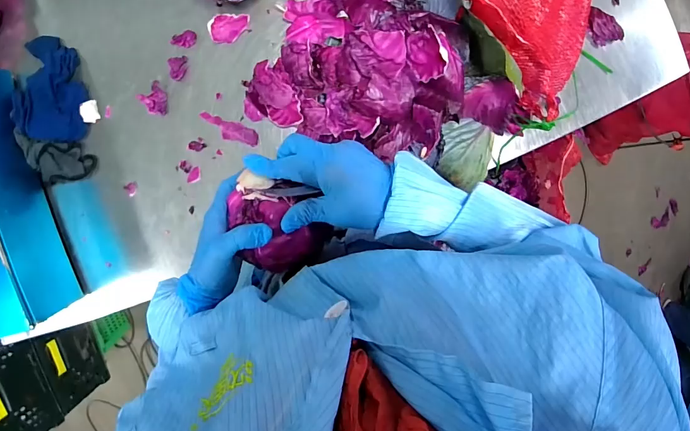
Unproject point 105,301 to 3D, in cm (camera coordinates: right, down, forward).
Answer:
(-42.5, 16.3, 59.4)

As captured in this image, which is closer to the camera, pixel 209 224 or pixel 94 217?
pixel 209 224

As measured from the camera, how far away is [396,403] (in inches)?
8.02

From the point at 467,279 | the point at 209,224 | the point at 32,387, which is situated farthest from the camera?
the point at 32,387

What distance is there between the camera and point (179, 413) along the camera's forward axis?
0.256m

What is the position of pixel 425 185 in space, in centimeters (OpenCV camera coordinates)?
(7.4, -2.6, 34.8)

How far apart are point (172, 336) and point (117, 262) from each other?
0.304m

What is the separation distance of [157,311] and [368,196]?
0.827ft

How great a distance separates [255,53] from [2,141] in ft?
1.617

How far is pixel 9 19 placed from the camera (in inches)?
19.68

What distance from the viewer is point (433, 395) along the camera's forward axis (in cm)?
19.8

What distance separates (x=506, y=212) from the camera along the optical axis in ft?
1.174

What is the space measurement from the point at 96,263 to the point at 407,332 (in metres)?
0.581

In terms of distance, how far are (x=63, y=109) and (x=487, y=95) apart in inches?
26.16

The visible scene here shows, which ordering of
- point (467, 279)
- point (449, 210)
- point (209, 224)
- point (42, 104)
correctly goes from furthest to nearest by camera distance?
point (42, 104), point (209, 224), point (449, 210), point (467, 279)

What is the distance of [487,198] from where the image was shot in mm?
363

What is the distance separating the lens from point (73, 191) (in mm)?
553

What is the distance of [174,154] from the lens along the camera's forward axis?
1.803 ft

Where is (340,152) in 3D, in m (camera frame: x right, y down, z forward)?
(-0.003, -0.055, 0.341)

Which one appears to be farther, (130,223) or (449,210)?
(130,223)

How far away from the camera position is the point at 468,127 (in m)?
0.548

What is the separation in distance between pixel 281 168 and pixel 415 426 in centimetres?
25.0
